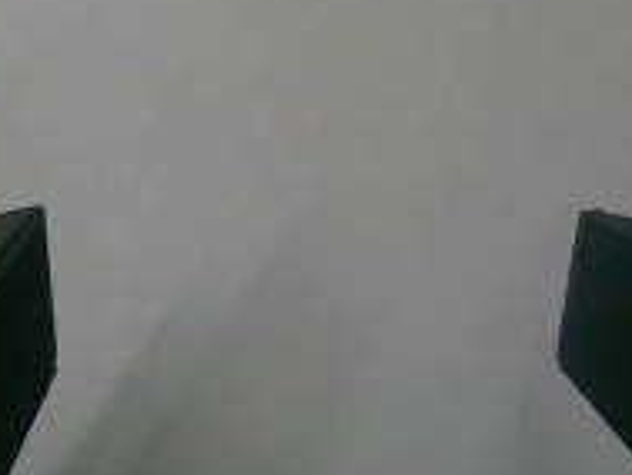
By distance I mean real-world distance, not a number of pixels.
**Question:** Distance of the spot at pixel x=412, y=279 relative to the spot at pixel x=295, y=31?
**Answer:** 7cm

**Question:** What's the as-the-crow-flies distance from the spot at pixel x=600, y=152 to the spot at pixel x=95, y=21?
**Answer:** 13cm

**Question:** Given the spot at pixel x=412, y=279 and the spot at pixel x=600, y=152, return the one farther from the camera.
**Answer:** the spot at pixel x=600, y=152

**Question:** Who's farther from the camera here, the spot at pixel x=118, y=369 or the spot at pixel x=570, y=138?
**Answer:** the spot at pixel x=570, y=138

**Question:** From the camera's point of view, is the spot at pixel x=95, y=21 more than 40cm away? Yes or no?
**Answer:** no

